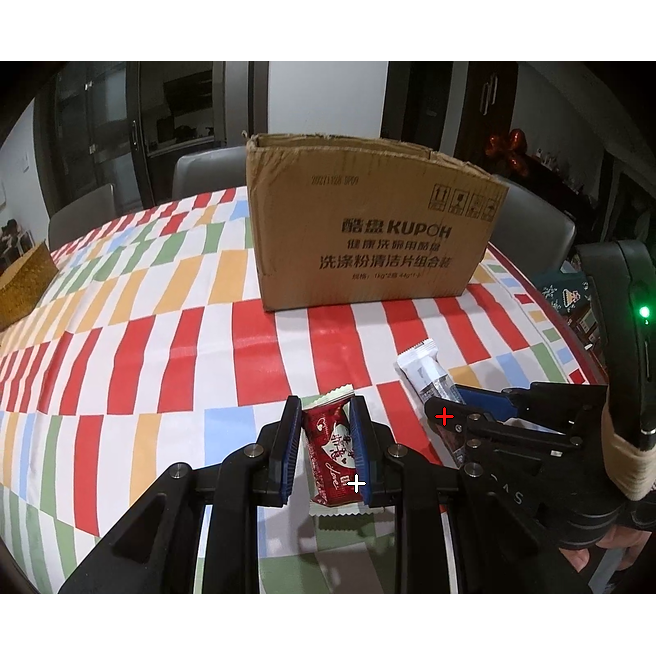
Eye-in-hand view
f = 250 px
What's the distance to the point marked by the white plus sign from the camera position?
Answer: 3.6 inches.
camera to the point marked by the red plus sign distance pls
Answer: 5.4 inches.
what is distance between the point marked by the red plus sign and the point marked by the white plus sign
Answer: 3.0 inches.
